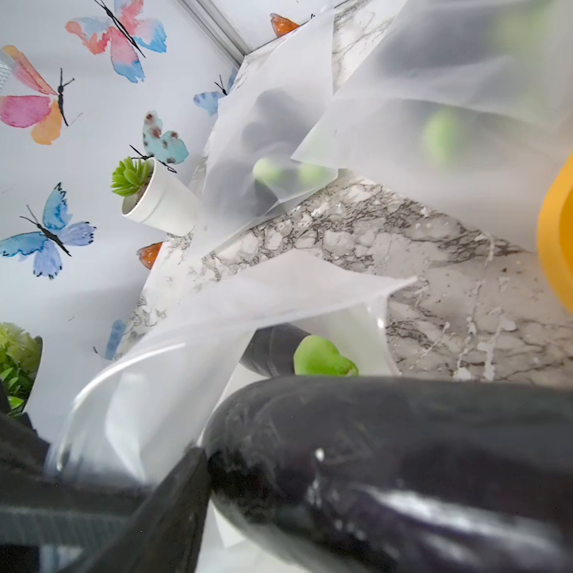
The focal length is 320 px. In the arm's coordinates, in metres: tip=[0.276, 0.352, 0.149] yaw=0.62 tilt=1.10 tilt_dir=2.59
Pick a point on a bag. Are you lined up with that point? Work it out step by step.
Bag: pixel (460, 116)
Going straight down, the gripper lands at: (443, 471)
Error right in the picture: about 0.064 m
Error up in the picture: about 0.199 m
Picture right, in the arm's axes = (cos(yaw), sin(yaw)) = (cos(0.62), sin(0.62)) = (0.814, 0.581)
Picture up, in the arm's axes = (-sin(yaw), cos(yaw)) = (-0.581, 0.814)
Move = error right * picture right + error up * picture up = 0.064 * (0.814, 0.581) + 0.199 * (-0.581, 0.814) = (-0.064, 0.199) m
Target = tip + move = (0.276, 0.352) + (-0.064, 0.199) = (0.212, 0.551) m
Distance to move = sqrt((-0.064)^2 + 0.199^2) = 0.209 m
Lined up (within 0.02 m)? 0.209 >= 0.02, so no
